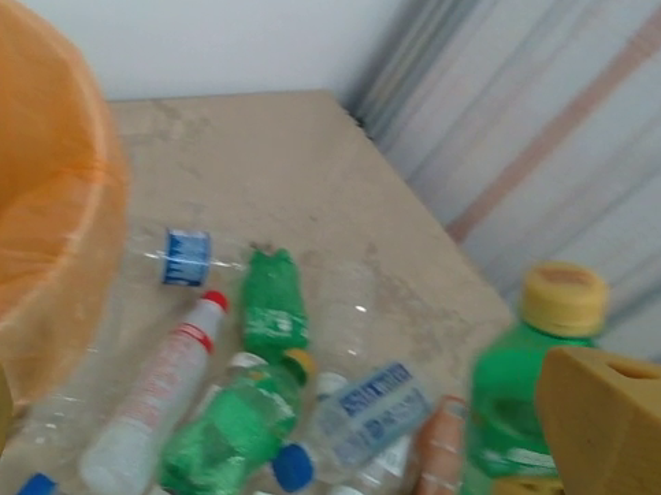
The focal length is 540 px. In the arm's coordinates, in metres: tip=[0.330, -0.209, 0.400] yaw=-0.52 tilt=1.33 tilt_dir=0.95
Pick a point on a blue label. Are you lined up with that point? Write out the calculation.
Blue label: pixel (375, 405)
Where the gripper would land if it went straight down: below the picture
Error right in the picture ≈ 0.215 m
Error up in the picture ≈ 0.160 m
Picture right, in the arm's axes = (cos(yaw), sin(yaw)) = (cos(-0.52), sin(-0.52)) = (0.868, -0.497)
Picture up, in the arm's axes = (-sin(yaw), cos(yaw)) = (0.497, 0.868)
Move = error right × picture right + error up × picture up = 0.215 × (0.868, -0.497) + 0.160 × (0.497, 0.868) = (0.266, 0.032) m
New position = tip + move = (0.330, -0.209) + (0.266, 0.032) = (0.596, -0.177) m
Length of the move = √(0.266² + 0.032²) = 0.268 m
Lined up (within 0.02 m)? 0.268 ≥ 0.02, so no
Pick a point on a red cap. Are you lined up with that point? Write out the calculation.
Red cap: pixel (215, 300)
Where the gripper would land if it went straight down: below the picture
Error right in the picture ≈ 0.089 m
Error up in the picture ≈ 0.272 m
Picture right, in the arm's axes = (cos(yaw), sin(yaw)) = (cos(-0.52), sin(-0.52)) = (0.868, -0.497)
Picture up, in the arm's axes = (-sin(yaw), cos(yaw)) = (0.497, 0.868)
Move = error right × picture right + error up × picture up = 0.089 × (0.868, -0.497) + 0.272 × (0.497, 0.868) = (0.212, 0.192) m
New position = tip + move = (0.330, -0.209) + (0.212, 0.192) = (0.542, -0.017) m
Length of the move = √(0.212² + 0.192²) = 0.286 m
Lined up (within 0.02 m)? 0.286 ≥ 0.02, so no
